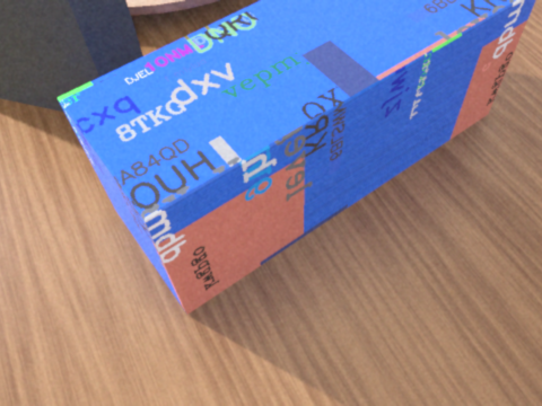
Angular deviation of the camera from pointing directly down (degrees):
34
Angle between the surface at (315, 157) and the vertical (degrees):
0
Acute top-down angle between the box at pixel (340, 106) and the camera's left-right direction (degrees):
36
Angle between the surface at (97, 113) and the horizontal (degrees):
0
